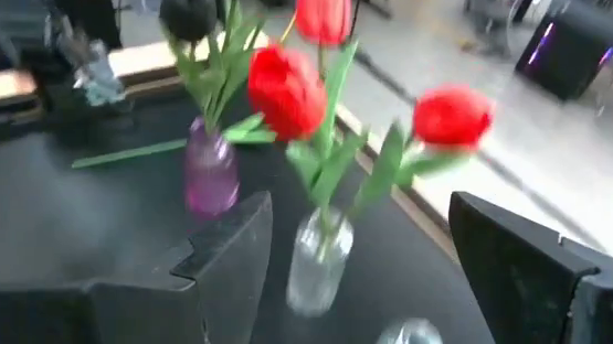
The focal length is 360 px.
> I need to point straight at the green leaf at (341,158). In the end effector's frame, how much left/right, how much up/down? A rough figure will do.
left by 1 centimetre, down by 3 centimetres
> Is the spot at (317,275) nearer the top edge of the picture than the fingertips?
no
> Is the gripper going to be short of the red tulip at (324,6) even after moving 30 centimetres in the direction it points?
no
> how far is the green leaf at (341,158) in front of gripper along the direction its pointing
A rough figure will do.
approximately 12 centimetres
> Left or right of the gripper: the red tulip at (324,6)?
left
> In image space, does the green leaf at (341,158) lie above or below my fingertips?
above
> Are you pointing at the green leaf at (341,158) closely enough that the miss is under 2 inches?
yes
